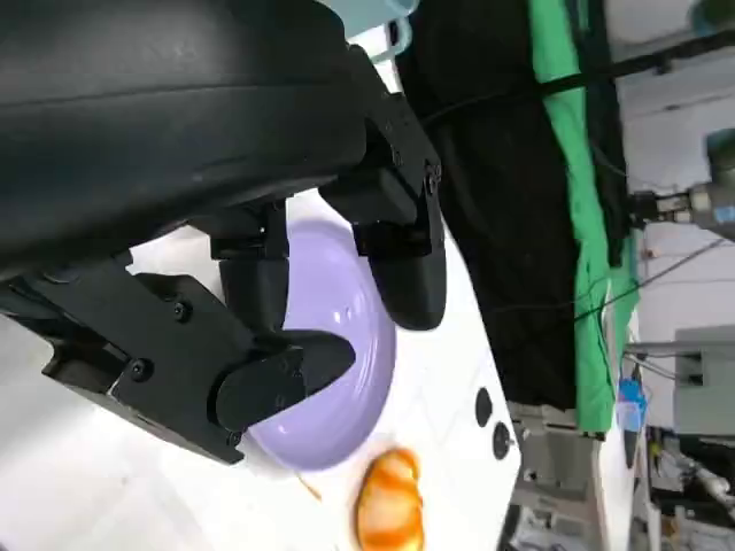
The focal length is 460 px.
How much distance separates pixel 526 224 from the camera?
0.918 m

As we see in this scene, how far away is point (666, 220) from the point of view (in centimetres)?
125.6

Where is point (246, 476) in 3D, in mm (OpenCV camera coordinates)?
(-89, 141, 317)

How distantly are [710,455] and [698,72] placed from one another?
1.671 metres

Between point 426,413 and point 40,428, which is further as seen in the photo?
point 426,413

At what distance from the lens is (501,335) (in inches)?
41.11

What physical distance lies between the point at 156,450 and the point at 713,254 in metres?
2.048

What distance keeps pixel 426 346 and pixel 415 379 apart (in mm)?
48

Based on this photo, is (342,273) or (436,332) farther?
(436,332)

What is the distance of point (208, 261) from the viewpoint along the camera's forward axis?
308 millimetres

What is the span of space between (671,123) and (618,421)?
1.239m

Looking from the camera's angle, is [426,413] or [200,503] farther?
[426,413]

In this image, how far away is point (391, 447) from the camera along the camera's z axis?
46.6 centimetres

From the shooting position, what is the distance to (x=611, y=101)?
116.0cm

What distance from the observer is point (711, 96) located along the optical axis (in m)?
1.704

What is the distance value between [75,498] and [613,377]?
1146 millimetres

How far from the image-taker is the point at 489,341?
3.484 feet

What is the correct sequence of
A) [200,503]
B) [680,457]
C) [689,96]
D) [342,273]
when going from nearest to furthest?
[200,503], [342,273], [689,96], [680,457]

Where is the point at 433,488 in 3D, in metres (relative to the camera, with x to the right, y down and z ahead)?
(0.070, 0.248, 0.527)

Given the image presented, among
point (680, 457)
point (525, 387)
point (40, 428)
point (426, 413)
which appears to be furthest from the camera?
point (680, 457)

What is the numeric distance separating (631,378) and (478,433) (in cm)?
121.1

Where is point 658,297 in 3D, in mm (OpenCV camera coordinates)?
(1177, 86, 1852)

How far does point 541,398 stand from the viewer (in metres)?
1.050
